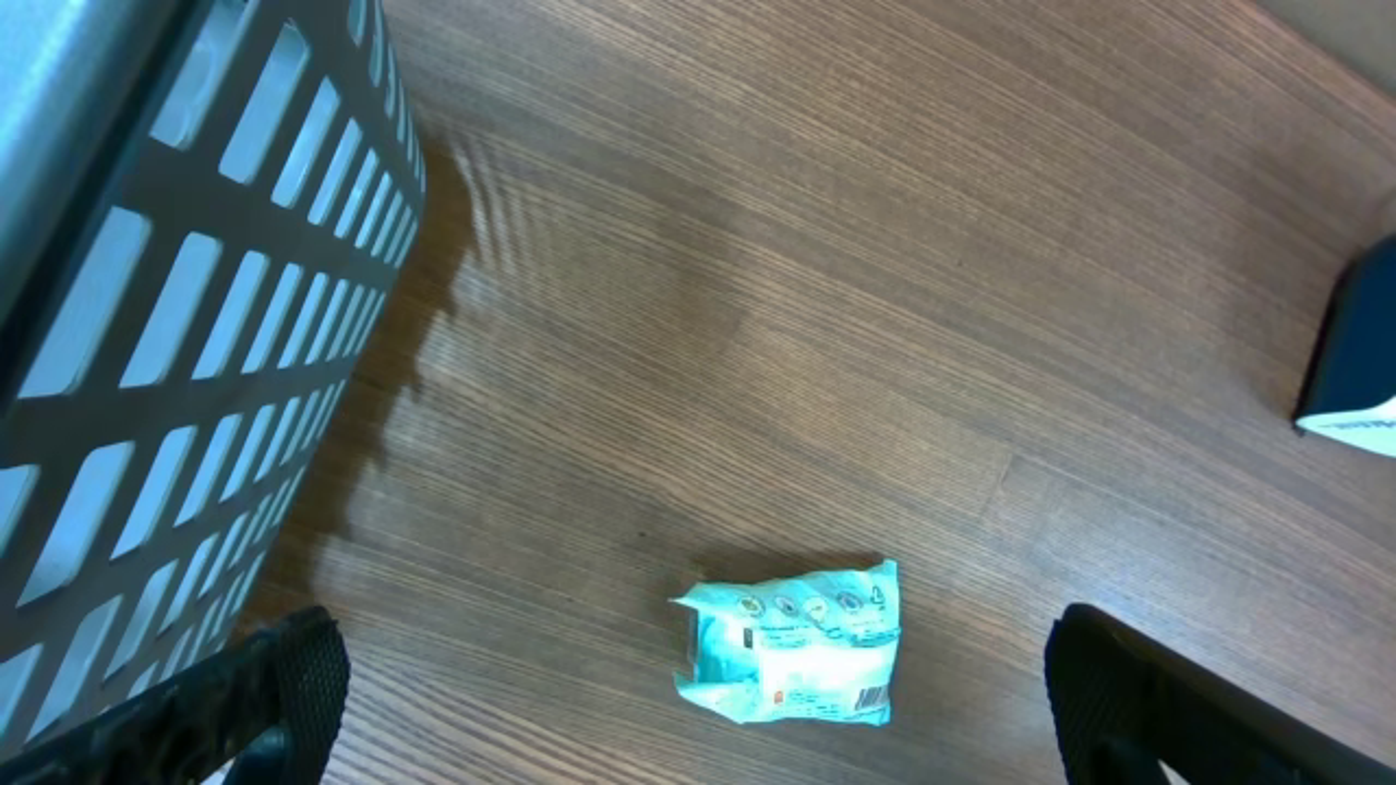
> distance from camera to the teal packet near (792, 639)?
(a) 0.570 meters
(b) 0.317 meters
b
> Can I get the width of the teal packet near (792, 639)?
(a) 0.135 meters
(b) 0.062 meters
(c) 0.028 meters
b
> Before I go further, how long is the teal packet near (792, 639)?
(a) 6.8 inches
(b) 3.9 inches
b
